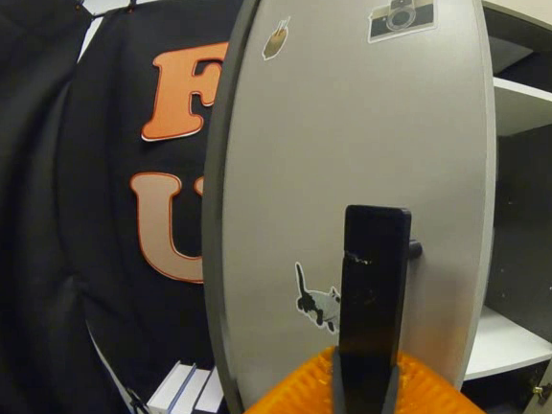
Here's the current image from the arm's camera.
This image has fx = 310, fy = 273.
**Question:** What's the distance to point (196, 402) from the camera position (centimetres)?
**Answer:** 15.0

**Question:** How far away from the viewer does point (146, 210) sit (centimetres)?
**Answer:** 35.7

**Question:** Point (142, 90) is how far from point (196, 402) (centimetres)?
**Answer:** 38.1

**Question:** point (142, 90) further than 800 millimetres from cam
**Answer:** No.

